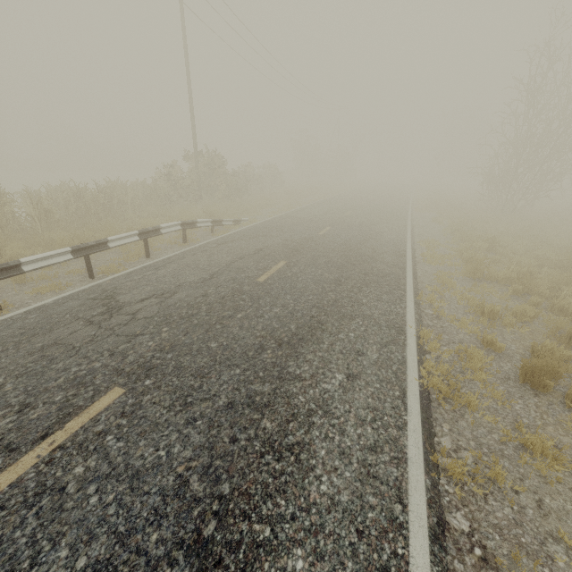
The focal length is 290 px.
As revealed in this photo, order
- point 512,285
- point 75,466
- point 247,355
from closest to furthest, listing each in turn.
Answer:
1. point 75,466
2. point 247,355
3. point 512,285

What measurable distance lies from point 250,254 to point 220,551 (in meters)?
7.75

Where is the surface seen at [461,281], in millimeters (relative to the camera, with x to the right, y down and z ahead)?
(5330, -122, 8680)

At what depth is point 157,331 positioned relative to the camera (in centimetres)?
500

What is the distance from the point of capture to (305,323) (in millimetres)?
5500

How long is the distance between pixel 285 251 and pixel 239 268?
7.37ft

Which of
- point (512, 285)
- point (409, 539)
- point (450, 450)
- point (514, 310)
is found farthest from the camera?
point (512, 285)

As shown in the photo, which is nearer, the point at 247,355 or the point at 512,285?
the point at 247,355

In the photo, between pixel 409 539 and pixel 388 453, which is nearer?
pixel 409 539

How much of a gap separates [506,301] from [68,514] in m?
9.31

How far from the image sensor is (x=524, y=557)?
8.30 ft

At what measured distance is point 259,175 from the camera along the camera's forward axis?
26234mm

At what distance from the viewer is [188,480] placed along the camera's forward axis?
2.74 meters

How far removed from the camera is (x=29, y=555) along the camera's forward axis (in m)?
2.17

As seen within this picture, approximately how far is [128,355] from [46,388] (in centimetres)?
99

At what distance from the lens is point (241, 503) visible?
2.60 m

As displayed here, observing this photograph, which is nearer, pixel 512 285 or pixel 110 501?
pixel 110 501

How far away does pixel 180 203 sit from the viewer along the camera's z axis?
1894 centimetres

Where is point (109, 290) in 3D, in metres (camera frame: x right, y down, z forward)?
(-4.03, 0.11, 6.54)

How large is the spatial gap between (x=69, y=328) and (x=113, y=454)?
10.1 feet

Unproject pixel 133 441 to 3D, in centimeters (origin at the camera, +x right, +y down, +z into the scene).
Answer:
(-164, 167, 307)

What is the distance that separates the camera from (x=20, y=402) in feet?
11.4

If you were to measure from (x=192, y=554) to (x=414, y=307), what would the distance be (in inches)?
236
